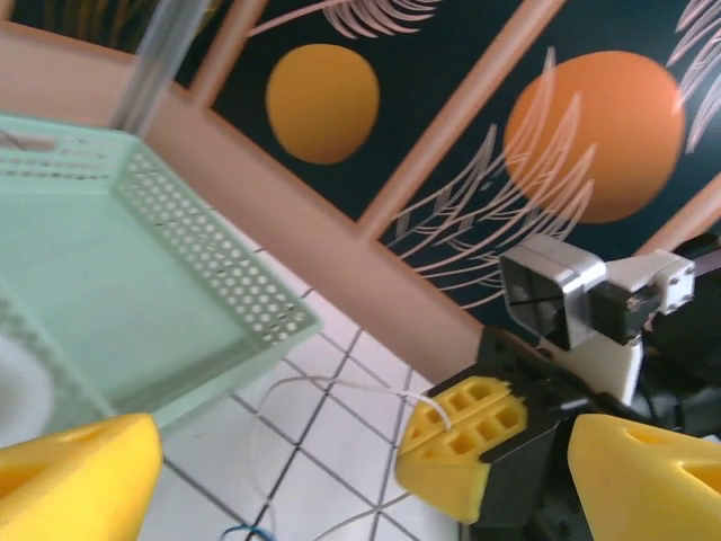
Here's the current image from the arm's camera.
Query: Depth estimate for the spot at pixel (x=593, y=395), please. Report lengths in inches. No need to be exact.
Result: 8 inches.
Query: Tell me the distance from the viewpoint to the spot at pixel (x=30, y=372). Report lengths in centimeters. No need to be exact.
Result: 22 centimeters.
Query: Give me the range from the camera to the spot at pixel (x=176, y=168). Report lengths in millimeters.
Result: 767 millimeters.
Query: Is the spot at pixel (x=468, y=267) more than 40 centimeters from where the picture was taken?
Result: Yes.
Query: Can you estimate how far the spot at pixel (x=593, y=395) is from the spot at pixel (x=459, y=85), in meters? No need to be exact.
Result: 0.54 meters.
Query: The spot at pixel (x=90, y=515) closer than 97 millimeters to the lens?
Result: Yes.
